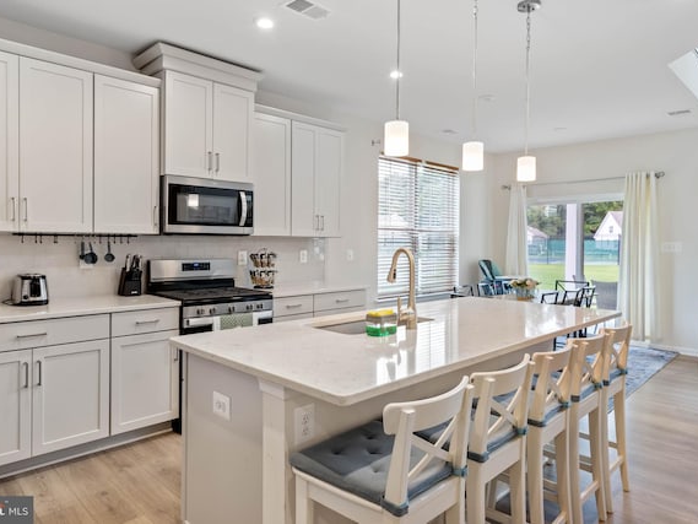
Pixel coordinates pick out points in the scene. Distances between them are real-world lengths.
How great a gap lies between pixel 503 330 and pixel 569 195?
17.0ft

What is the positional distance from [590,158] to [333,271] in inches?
159

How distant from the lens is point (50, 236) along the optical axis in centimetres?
324

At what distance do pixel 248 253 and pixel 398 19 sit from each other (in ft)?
7.56

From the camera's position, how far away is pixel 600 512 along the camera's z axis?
7.94ft

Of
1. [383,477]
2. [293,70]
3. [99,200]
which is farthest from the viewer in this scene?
[293,70]

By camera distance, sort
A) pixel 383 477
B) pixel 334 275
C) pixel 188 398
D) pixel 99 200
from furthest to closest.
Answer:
pixel 334 275 > pixel 99 200 > pixel 188 398 > pixel 383 477

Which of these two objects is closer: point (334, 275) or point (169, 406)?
point (169, 406)

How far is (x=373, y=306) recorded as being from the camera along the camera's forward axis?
5615mm

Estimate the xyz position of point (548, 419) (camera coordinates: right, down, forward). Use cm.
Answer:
(84, 66, 206)

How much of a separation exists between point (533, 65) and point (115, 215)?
3277 millimetres

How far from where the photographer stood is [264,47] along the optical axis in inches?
135

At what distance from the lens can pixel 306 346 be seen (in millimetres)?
1936

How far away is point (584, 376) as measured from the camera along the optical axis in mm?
2310

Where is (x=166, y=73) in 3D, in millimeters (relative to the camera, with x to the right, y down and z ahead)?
(-1281, -1323, 3383)

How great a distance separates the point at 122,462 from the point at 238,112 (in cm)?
259

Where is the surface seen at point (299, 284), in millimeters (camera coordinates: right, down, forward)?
(-475, 213, 4680)

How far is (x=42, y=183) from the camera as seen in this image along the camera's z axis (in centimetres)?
293

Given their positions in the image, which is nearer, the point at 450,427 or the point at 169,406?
the point at 450,427

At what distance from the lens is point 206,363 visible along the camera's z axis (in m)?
2.01

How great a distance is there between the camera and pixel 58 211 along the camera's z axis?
9.83 ft

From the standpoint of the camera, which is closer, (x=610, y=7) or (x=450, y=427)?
(x=450, y=427)

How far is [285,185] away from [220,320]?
1.45 metres
